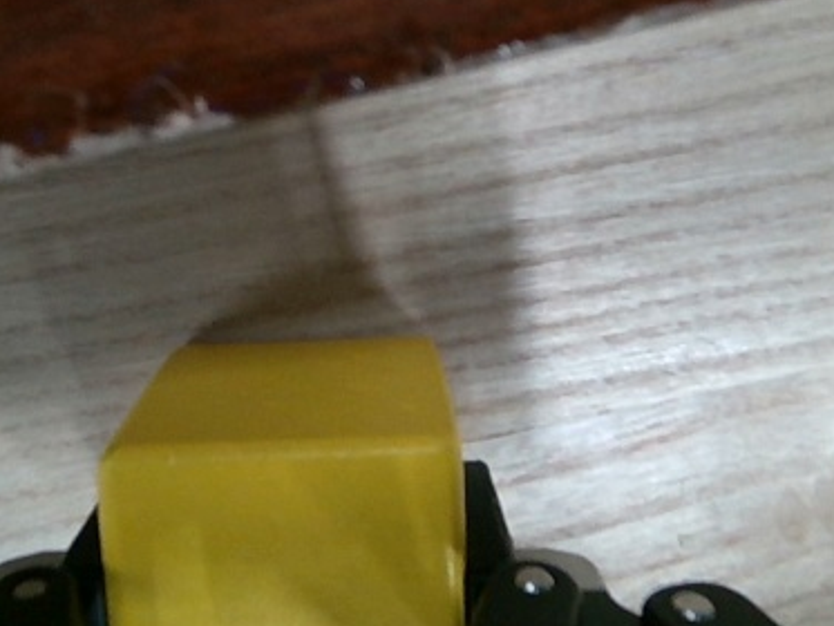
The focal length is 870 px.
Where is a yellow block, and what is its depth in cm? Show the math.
Position in the image: (282, 490)
Edges: (101, 529), (461, 529)
Size in the image = 461 − 101 = 360 px
True size ≈ 4.9 cm
Distance = focal length × true size / size in the image = 870 × 4.9 / 360 = 11.8 cm
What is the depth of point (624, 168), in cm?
16.0
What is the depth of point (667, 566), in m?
0.17
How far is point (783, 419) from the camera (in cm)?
16.5
